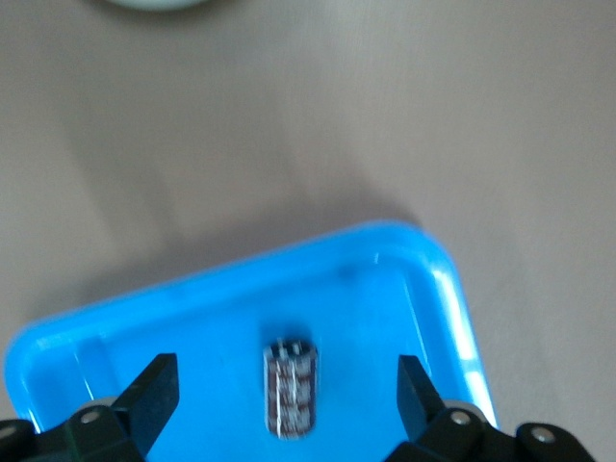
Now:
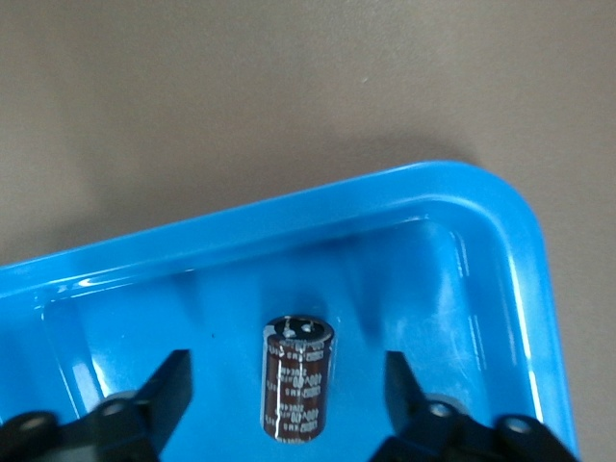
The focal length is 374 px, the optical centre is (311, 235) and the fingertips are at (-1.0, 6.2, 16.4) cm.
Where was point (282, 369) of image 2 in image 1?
[279, 381]
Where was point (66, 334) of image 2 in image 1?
[96, 367]
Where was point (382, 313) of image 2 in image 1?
[353, 334]
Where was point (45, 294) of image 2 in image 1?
[78, 337]
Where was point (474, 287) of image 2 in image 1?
[419, 310]
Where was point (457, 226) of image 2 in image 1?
[403, 266]
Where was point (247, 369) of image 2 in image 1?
[252, 383]
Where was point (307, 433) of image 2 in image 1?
[302, 429]
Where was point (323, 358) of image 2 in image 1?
[311, 371]
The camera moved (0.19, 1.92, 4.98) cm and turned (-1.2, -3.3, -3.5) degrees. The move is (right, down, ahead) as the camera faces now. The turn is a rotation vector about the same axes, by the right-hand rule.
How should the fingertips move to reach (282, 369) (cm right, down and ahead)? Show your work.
In image 1: (279, 381)
Lens distortion: small, but the parallax is too slight for a reliable depth
Depth ≈ 14.9 cm
Right of the camera = (x - centre x) × depth / focal length = (282 - 311) × 14.9 / 374 = -1.2 cm
Down from the camera = (y - centre y) × depth / focal length = (369 - 235) × 14.9 / 374 = 5.3 cm
From the fingertips = (right, down, depth) - fingertips = (-1.2, 5.3, 14.9) - (-1.0, 6.2, 16.4) = (-0.2, -0.9, -1.5) cm
Would the fingertips close on that exact spot? yes
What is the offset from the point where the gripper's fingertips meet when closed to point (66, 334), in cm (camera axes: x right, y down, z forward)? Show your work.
In image 1: (96, 367)
Lens distortion: small
With the camera's turn undone = (96, 367) rotated by (1.2, 3.3, 3.5) degrees = (118, 342)
Disparity in x = 118 - 66 = 52 px
Pixels from centre = 118 - 311 = -193 px
Depth = (focal length × move right - pixels from centre × move ahead) / disparity = (374 × 0.19 - (-193) × 4.98) / 52 = (71.06 - (-961.14)) / 52 = 1032.2 / 52 = 19.9 cm
Right of the camera = (x - centre x) × depth / focal length = (66 - 311) × 19.9 / 374 = -13.0 cm
Down from the camera = (y - centre y) × depth / focal length = (334 - 235) × 19.9 / 374 = 5.3 cm
From the fingertips = (right, down, depth) - fingertips = (-13.0, 5.3, 19.9) - (-1.0, 6.2, 16.4) = (-12.0, -0.9, 3.5) cm
Would the fingertips close on that exact spot? no
